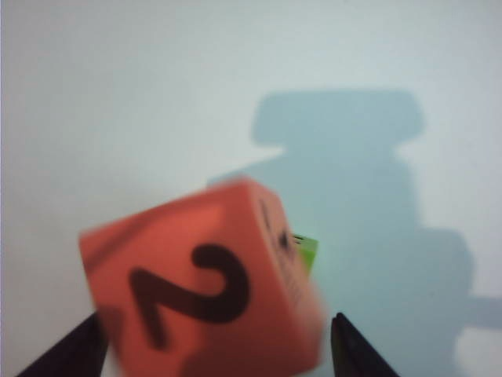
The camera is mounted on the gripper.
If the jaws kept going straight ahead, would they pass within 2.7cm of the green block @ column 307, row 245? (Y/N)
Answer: N
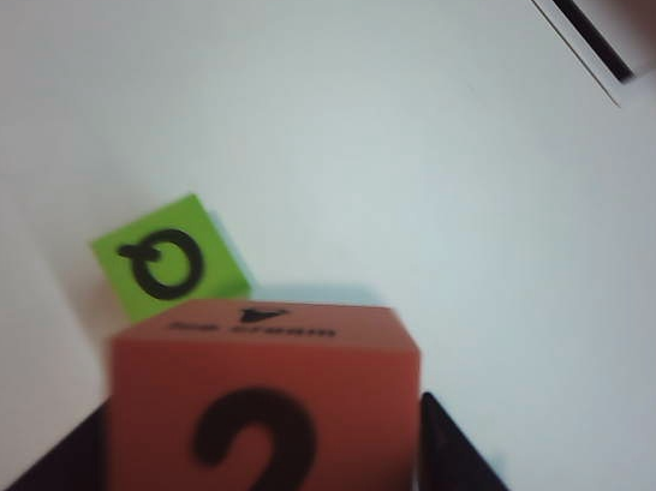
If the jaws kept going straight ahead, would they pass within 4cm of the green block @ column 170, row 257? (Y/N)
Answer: N
